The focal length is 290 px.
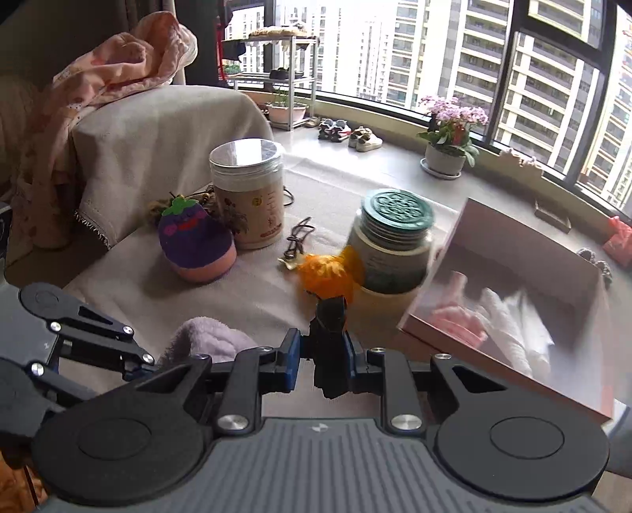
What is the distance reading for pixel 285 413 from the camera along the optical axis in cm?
20.1

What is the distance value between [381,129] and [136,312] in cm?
219.5

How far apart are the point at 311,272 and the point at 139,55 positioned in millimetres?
576

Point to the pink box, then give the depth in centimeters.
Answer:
(513, 252), 29.8 centimeters

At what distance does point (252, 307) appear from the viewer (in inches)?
10.37

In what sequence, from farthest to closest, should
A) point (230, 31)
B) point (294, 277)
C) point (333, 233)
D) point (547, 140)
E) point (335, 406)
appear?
point (230, 31) > point (547, 140) > point (333, 233) > point (294, 277) > point (335, 406)

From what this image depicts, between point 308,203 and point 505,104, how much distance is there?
1.979 metres

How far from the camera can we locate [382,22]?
158.6 centimetres

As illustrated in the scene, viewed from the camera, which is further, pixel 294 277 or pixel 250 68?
pixel 250 68

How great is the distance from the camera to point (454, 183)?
1641 millimetres

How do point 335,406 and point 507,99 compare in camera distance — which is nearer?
point 335,406

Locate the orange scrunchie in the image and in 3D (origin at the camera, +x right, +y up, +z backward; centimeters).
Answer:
(325, 276), at (0.5, -0.7, -26.2)

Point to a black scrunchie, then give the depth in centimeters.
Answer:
[330,339], 12.7 centimeters

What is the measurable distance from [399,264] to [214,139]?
327 mm

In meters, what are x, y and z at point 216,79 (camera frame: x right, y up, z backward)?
(-0.381, 0.698, -0.881)

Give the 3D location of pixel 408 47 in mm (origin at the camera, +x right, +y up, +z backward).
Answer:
(640, 1600, -1631)

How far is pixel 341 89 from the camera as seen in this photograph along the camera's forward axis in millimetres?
2148

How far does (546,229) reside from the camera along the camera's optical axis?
138.6 centimetres

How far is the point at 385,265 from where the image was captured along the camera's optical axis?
0.247 metres

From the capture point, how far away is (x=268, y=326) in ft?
0.822

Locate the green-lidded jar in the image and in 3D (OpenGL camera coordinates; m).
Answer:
[390, 240], at (0.057, 0.022, -0.234)
